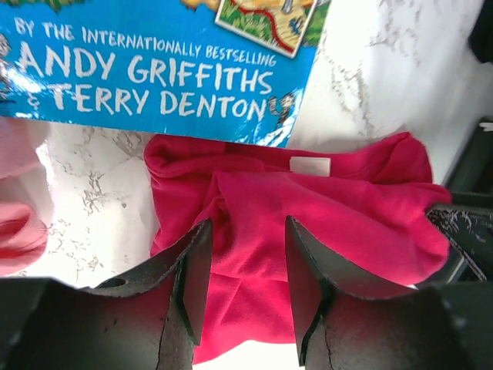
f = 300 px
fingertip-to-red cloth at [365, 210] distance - 3.5 inches
